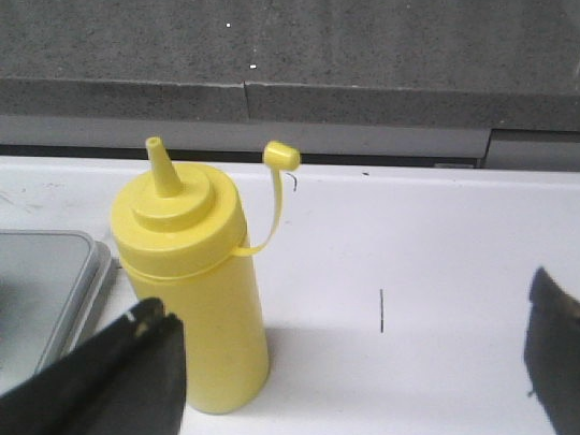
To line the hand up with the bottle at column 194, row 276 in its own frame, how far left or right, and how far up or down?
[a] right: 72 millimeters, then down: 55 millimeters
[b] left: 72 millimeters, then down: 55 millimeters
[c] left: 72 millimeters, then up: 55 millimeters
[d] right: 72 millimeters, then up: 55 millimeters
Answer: b
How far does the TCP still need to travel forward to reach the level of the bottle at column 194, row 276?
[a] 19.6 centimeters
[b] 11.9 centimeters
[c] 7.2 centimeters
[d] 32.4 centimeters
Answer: b
